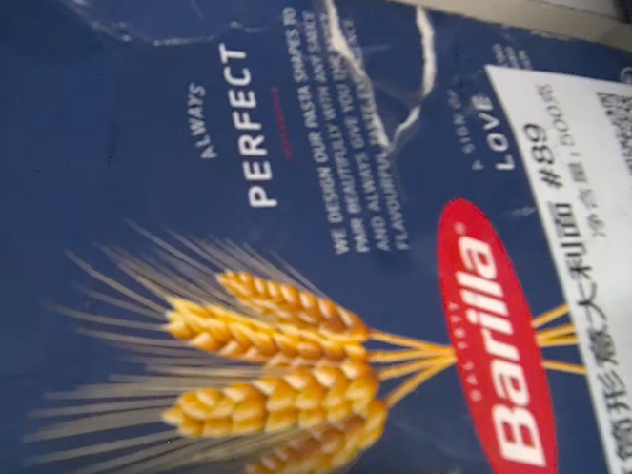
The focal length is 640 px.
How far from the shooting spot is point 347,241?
110 mm

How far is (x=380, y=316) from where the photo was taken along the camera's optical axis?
0.109m

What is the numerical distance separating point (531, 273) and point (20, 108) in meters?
0.098

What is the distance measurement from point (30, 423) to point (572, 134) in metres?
0.131

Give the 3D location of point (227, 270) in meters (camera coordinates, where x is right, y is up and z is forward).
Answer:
(-0.014, -0.005, 0.096)

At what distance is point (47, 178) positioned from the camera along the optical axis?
85 mm

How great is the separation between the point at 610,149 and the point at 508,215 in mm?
45

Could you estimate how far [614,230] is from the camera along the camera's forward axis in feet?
0.500

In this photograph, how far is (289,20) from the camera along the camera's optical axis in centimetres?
12.0

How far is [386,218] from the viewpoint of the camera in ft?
0.382

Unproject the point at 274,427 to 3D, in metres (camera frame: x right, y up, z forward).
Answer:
(-0.007, -0.025, 0.093)

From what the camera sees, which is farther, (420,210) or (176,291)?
(420,210)

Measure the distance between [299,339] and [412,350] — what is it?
21mm

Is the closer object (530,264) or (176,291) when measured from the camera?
(176,291)

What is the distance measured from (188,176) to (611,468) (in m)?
0.092

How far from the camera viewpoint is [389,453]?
0.334 feet

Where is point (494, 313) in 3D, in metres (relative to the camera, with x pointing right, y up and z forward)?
(0.031, -0.013, 0.124)

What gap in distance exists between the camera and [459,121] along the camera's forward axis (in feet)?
0.448

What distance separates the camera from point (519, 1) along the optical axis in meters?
0.189

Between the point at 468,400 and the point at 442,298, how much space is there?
0.016 meters
